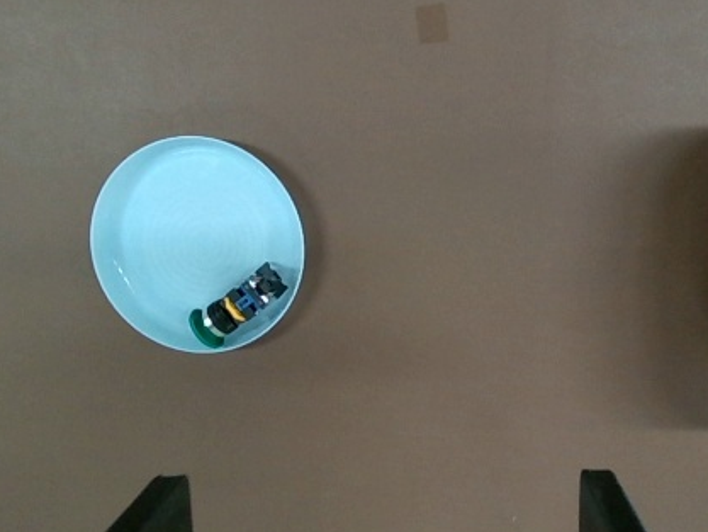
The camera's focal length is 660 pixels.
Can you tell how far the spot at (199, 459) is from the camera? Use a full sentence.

From the look of it, the spot at (199, 459) is 623mm from the camera.

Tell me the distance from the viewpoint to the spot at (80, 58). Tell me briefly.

The camera is separated from the spot at (80, 58) by 571mm.

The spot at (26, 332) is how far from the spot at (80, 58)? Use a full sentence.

The distance from the spot at (80, 58) to the spot at (26, 332) is 248mm.

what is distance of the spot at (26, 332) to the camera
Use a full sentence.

The distance between the lens and the spot at (26, 332) is 629mm.

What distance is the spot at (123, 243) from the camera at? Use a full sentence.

In camera coordinates, the spot at (123, 243) has a depth of 592mm.

